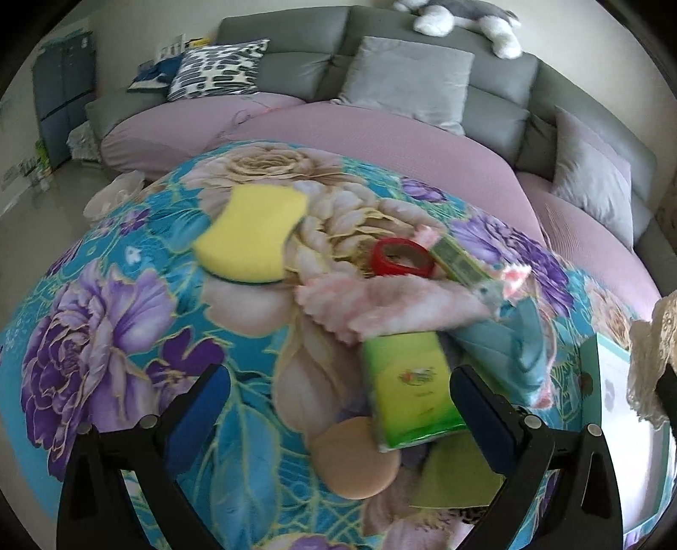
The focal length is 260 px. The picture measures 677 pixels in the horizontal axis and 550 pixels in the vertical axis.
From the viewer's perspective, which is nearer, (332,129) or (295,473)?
(295,473)

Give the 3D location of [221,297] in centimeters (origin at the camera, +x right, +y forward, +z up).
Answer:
(-9.1, 18.9, -1.7)

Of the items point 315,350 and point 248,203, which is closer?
point 315,350

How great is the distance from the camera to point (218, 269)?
0.187 meters

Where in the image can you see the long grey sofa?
(497, 74)

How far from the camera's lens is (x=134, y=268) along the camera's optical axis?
193 millimetres

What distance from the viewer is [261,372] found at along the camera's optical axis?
0.519 ft

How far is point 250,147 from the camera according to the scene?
37.9 centimetres

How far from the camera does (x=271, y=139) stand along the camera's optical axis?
44.3 centimetres

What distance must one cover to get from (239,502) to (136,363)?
120 mm

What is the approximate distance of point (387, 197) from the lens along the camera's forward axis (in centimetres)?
31.1

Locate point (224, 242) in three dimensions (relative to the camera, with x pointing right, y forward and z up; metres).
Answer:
(-0.087, 0.186, 0.026)

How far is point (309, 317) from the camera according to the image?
0.191 meters

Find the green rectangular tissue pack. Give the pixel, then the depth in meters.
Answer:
(411, 388), 0.121 meters

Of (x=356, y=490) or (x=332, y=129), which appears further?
(x=332, y=129)

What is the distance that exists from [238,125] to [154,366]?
595mm

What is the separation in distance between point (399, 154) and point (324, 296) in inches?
14.38

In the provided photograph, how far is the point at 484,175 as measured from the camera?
453 mm

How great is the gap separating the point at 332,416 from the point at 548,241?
1.711 feet
